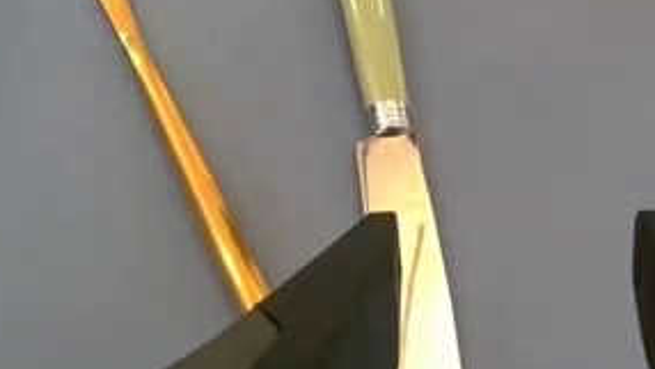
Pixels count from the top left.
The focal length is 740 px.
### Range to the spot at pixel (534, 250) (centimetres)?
20.9cm.

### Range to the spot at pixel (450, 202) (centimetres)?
21.5cm.

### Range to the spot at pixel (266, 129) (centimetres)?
22.3cm.

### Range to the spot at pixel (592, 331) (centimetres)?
19.9cm.

